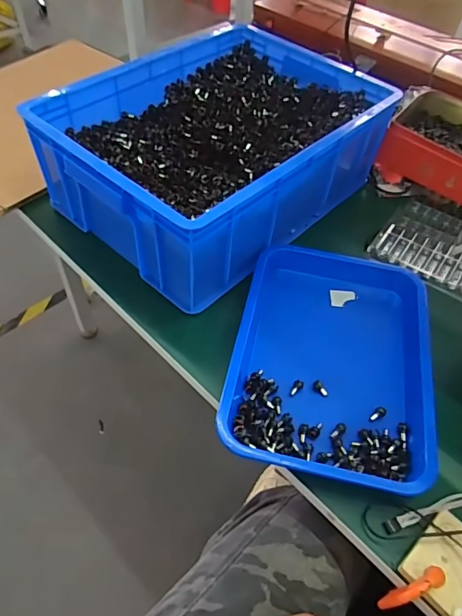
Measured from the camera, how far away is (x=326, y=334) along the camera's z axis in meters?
0.632

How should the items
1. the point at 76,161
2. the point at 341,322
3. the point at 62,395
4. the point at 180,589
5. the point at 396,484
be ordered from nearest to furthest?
the point at 396,484 < the point at 180,589 < the point at 76,161 < the point at 341,322 < the point at 62,395

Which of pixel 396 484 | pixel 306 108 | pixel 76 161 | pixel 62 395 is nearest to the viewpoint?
pixel 396 484

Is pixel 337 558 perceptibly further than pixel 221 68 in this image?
No

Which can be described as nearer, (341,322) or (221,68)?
(341,322)

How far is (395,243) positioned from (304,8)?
0.859 metres

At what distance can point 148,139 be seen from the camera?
0.711m

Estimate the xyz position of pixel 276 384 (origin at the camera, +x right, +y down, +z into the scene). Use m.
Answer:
(0.056, 0.095, 0.563)

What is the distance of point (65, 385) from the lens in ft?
4.522

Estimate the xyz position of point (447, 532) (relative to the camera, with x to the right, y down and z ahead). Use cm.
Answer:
(21.2, 22.1, 44.9)

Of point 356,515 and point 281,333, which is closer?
point 356,515

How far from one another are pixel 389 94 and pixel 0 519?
128.2cm

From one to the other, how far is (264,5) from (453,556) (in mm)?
1349

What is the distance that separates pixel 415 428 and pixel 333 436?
97mm

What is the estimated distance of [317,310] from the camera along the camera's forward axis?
65.5 cm

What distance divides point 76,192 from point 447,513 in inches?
24.66

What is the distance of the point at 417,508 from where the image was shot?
48.0 cm

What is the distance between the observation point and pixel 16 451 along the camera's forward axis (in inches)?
49.11

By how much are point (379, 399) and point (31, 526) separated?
3.295ft

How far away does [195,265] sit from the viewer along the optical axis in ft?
1.842

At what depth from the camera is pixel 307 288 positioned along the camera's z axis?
672 millimetres

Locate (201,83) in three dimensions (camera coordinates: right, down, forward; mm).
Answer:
(-52, -393, 799)

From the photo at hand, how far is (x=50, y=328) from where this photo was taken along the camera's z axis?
1483mm
